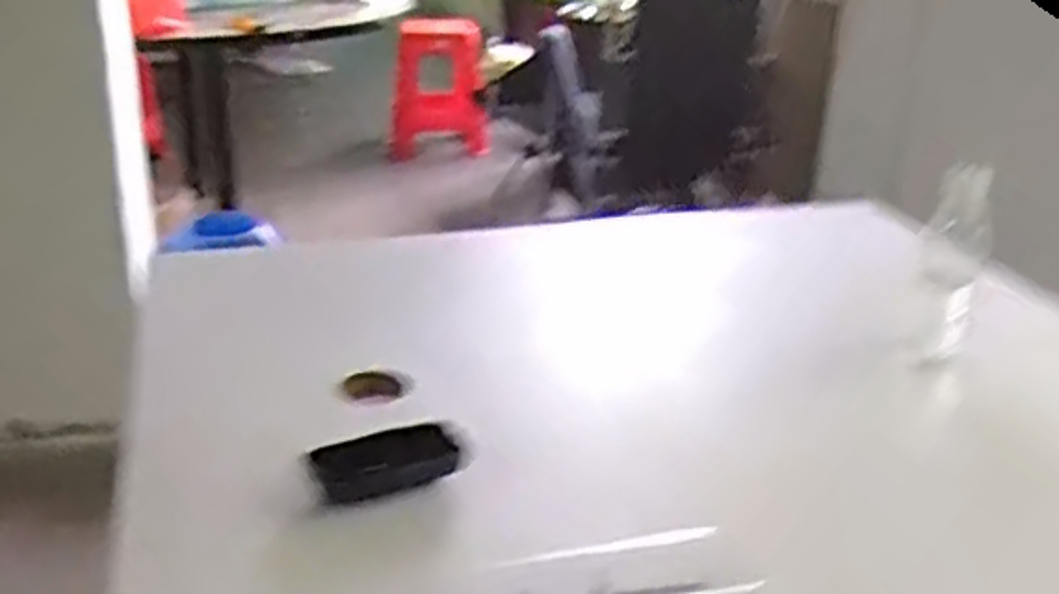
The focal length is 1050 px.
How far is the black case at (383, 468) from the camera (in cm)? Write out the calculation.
Edges: (316, 480), (458, 444)
Actual size ≈ 10.4 cm
Apparent size = √((458 − 316)² + (480 − 444)²) = 146 px
Depth = focal length × actual size / apparent size = 1050 × 10.4 / 146 = 74.8 cm
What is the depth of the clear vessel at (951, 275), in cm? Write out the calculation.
Edges: (959, 162), (951, 356)
Actual size ≈ 17.2 cm
Apparent size = √((959 − 951)² + (356 − 162)²) = 194 px
Depth = focal length × actual size / apparent size = 1050 × 17.2 / 194 = 93.1 cm
